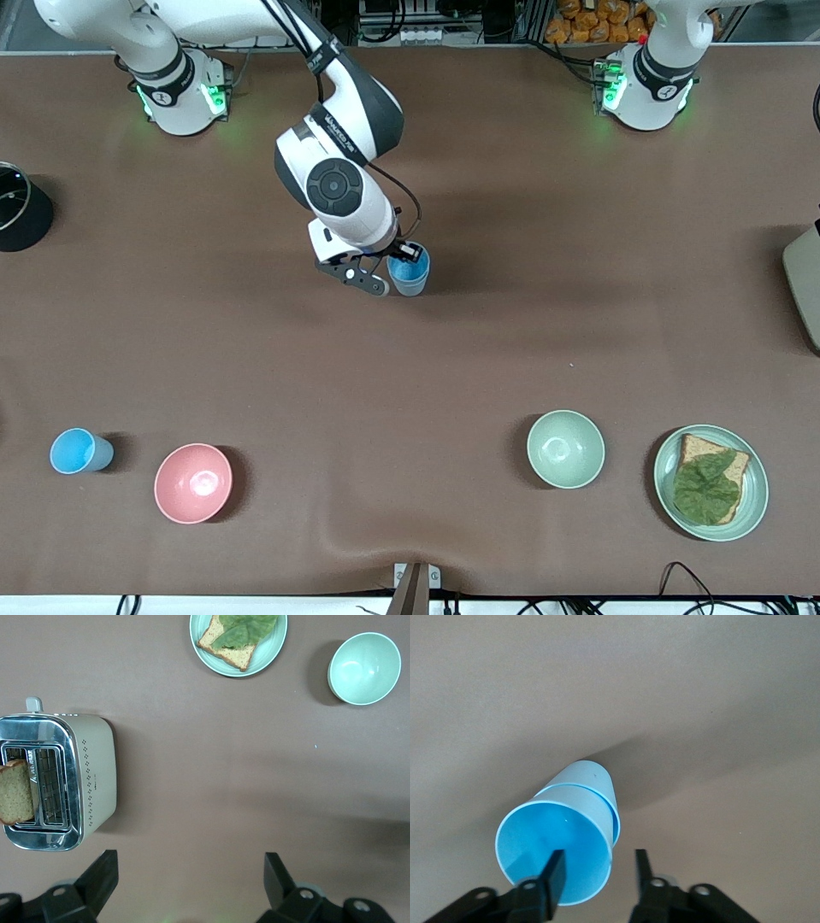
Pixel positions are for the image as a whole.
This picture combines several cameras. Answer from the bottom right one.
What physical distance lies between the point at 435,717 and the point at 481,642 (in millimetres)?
90

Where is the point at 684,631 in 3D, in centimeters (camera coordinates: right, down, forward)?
(5.6, -11.6, 20.6)

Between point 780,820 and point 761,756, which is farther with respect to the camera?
point 780,820

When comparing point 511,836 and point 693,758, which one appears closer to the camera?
point 511,836

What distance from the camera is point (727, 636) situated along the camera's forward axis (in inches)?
8.13

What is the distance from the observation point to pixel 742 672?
21.6 cm

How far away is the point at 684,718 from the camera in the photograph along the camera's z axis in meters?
0.23

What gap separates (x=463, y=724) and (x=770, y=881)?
38.4 centimetres

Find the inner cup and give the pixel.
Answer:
(547,853)

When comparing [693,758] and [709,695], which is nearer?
[709,695]

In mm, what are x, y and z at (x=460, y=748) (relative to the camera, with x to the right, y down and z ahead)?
(-159, -22, 251)

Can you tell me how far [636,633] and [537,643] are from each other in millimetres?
85

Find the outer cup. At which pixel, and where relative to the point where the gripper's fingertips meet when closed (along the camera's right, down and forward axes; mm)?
(592,779), offset (-8, -53, 35)

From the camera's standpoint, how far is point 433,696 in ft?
0.76

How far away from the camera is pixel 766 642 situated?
8.17 inches

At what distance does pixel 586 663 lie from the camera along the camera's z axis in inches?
8.54

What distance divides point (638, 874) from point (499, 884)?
0.26 m

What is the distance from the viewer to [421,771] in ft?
0.86

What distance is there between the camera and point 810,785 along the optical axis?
0.25m
